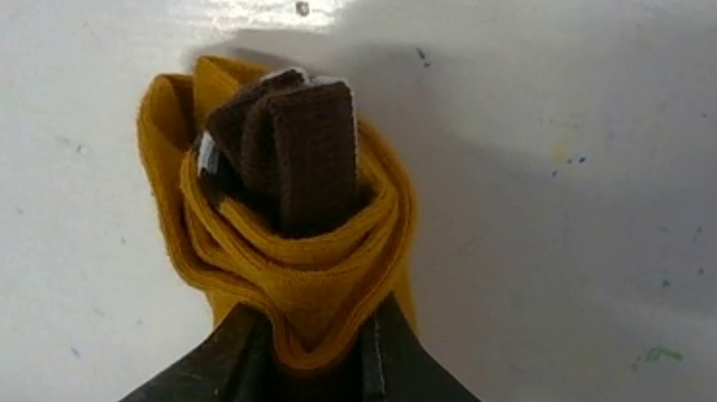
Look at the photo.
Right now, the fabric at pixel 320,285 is 1.1in from the gripper tips.
